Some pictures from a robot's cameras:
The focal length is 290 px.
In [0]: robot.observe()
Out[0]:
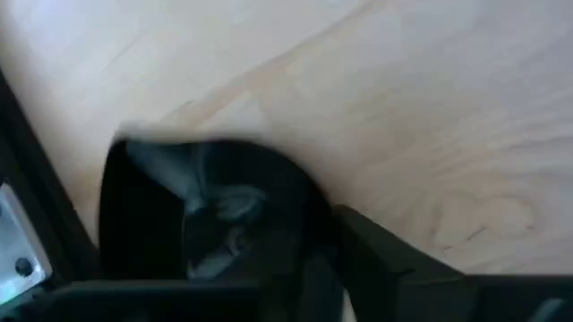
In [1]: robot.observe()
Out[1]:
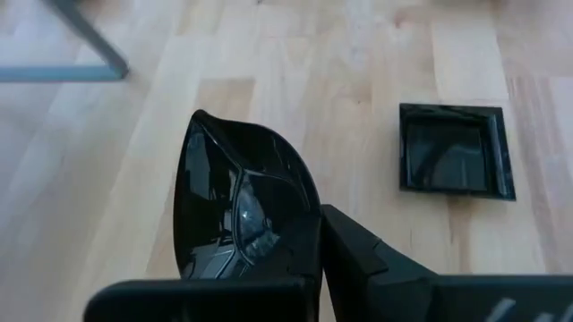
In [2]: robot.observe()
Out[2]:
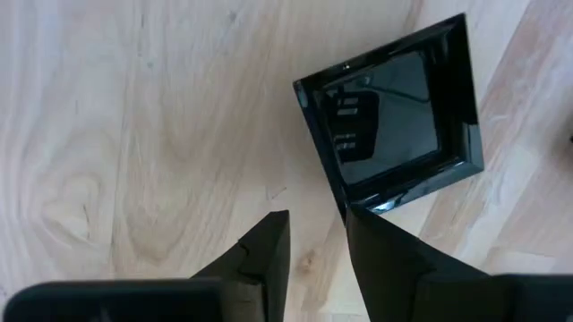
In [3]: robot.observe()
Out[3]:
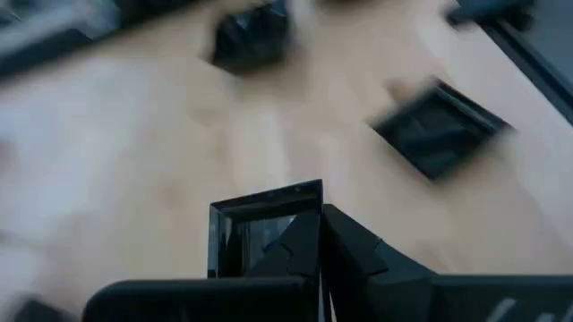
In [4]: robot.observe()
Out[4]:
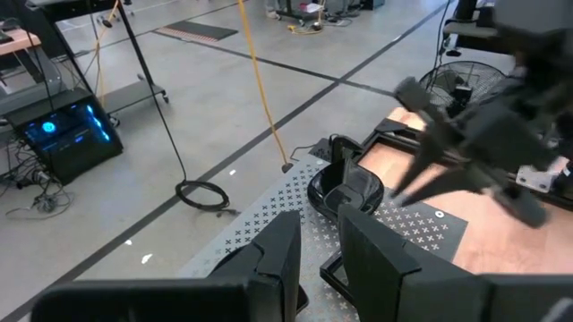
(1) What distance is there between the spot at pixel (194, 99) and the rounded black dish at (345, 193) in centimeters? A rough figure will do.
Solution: around 263cm
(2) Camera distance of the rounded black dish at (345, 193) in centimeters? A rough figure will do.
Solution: around 35cm
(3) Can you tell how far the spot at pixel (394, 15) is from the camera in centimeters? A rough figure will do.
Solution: around 415cm
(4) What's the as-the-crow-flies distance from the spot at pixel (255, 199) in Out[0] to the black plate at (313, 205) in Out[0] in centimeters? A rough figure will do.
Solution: around 2cm
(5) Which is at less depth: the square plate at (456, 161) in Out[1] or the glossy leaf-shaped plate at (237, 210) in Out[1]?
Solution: the glossy leaf-shaped plate
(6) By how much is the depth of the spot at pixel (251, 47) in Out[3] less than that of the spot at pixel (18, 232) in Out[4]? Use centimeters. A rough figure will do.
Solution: 139cm
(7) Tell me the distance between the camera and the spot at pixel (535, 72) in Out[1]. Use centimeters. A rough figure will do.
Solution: around 20cm
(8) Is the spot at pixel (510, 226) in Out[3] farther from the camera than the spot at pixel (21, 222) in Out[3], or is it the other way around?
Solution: the spot at pixel (21, 222) in Out[3]
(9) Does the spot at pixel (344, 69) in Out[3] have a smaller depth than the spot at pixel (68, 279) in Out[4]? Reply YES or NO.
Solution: YES
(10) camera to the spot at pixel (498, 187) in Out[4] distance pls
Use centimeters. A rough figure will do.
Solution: around 26cm
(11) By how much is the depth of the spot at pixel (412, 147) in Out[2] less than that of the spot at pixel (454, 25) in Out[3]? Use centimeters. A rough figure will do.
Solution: 13cm
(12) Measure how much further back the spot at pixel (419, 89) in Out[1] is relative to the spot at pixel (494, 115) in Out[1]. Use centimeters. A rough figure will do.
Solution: around 3cm
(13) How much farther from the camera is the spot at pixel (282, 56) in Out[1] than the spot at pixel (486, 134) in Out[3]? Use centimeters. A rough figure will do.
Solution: 6cm
